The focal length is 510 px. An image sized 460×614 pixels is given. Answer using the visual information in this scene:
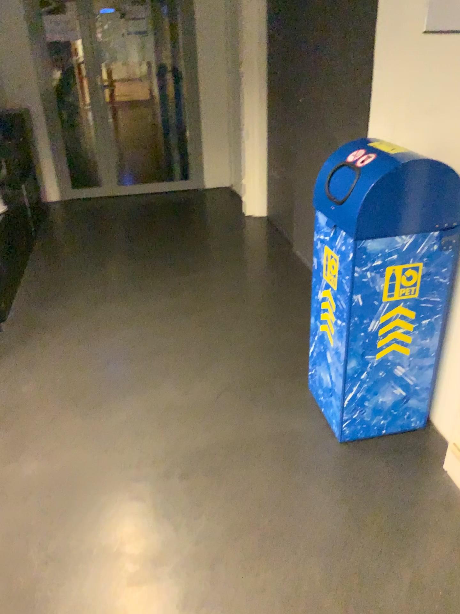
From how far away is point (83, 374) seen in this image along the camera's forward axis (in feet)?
8.16

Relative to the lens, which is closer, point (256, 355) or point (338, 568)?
point (338, 568)

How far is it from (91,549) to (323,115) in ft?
7.81

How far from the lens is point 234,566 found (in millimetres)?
1551

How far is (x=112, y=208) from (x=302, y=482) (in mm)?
3762

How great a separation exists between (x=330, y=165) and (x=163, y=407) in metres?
1.24

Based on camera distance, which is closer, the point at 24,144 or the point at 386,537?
the point at 386,537

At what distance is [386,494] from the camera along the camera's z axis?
1.77m

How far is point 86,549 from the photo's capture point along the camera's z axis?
1.62 m

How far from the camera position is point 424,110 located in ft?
6.02

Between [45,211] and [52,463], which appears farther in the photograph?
[45,211]

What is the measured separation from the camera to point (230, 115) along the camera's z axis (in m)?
4.74

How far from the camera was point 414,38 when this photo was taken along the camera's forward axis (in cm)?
180

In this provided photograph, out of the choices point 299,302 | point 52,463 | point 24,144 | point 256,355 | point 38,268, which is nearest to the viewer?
point 52,463

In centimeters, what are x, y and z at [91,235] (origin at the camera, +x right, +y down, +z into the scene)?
(-116, -55, 430)

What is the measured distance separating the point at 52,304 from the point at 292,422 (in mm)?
1768

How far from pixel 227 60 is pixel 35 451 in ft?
12.7

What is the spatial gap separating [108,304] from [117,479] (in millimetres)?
1458

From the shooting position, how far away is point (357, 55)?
2.35m

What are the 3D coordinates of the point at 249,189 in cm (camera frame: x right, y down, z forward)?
(18, -96, 443)

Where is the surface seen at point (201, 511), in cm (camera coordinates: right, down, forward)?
(-9, 72, 174)

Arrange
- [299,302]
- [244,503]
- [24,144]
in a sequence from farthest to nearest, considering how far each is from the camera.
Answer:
[24,144]
[299,302]
[244,503]

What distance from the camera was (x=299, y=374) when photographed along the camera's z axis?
8.03 ft
